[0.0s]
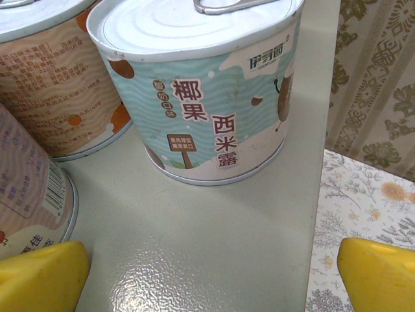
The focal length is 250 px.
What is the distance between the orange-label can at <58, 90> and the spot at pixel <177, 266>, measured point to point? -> Just about 0.085 metres.
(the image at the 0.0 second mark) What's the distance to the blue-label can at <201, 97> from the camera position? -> 0.076 metres or so.
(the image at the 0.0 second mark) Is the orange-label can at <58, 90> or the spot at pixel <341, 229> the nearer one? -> The orange-label can at <58, 90> is closer.
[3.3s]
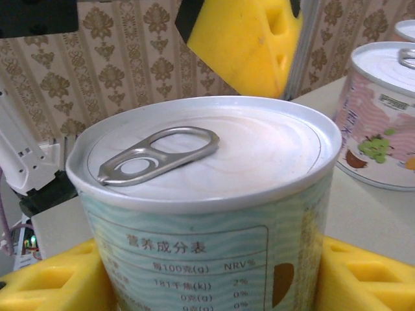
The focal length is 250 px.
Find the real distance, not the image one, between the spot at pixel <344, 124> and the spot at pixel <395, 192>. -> 0.051 metres or so.
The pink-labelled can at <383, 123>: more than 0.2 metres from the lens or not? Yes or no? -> No.
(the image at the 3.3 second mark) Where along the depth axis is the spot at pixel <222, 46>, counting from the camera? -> 0.112 metres, roughly.
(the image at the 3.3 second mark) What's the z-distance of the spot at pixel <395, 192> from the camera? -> Maybe 0.149 metres.
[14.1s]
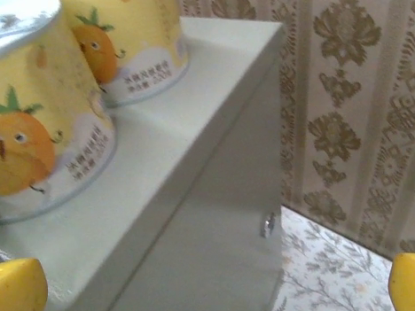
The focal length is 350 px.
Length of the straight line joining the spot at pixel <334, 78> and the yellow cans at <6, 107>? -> Roughly 0.339 metres in a straight line.
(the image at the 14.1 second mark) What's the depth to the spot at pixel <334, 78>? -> Estimated at 0.372 metres.
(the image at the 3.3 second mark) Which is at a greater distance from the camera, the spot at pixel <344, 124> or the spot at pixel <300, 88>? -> Looks like the spot at pixel <300, 88>.
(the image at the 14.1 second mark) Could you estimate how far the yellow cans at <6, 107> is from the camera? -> Around 0.109 metres.
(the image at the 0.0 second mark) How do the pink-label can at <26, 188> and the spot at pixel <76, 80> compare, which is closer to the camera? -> That would be the pink-label can at <26, 188>.
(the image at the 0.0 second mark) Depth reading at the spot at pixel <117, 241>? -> Around 0.099 metres.
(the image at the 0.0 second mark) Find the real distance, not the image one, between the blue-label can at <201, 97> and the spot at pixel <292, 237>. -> approx 0.060 metres
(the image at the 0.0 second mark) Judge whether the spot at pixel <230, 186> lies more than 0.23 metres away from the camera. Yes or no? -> No.
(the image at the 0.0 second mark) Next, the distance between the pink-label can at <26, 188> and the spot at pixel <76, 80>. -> Just about 0.048 metres.
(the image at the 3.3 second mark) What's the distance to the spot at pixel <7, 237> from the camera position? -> The spot at pixel <7, 237> sits about 0.484 metres away.
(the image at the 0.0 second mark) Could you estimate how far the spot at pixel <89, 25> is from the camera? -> Its depth is about 0.083 metres.
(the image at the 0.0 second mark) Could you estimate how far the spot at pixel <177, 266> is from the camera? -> The camera is 0.091 metres from the spot at pixel <177, 266>.
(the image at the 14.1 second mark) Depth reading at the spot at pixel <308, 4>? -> Around 0.341 metres.
